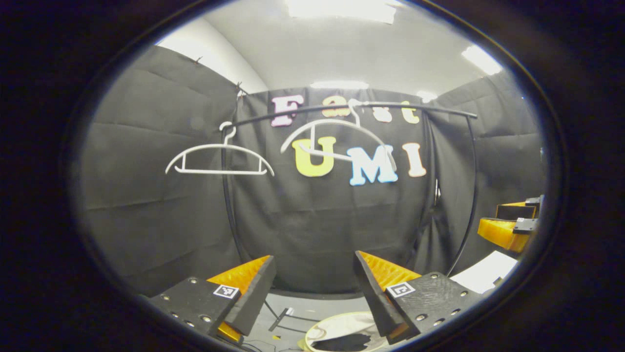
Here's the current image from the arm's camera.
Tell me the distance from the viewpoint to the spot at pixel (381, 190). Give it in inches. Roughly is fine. about 46 inches
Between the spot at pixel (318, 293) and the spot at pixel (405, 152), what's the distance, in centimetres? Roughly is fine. about 167 centimetres
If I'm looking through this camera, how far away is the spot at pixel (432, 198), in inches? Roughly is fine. about 41 inches
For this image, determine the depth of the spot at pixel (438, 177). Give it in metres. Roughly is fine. about 1.01 metres
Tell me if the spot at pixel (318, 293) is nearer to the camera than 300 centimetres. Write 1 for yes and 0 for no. 1
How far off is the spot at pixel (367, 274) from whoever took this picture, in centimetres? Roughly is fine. about 11 centimetres
